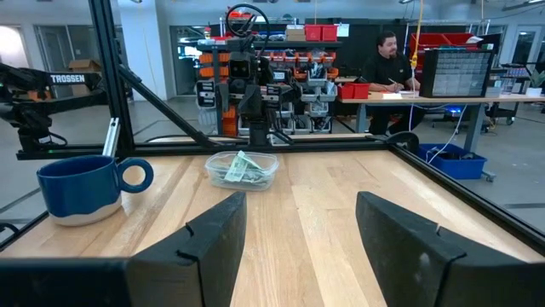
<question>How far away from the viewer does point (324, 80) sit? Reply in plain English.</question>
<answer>Along the camera's viewing axis, point (324, 80) is 221.6cm out.</answer>
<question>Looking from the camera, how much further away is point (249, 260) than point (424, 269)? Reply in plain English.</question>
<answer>The distance from the camera to point (249, 260) exceeds that to point (424, 269) by 28.9cm.</answer>
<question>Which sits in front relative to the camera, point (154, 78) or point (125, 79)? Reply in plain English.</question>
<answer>When point (154, 78) and point (125, 79) are compared by distance to the camera, the closer is point (125, 79).</answer>
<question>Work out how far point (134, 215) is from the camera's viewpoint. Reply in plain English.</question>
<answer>The distance between the lens and point (134, 215) is 45.8cm.</answer>
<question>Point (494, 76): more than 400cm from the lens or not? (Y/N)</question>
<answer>N</answer>
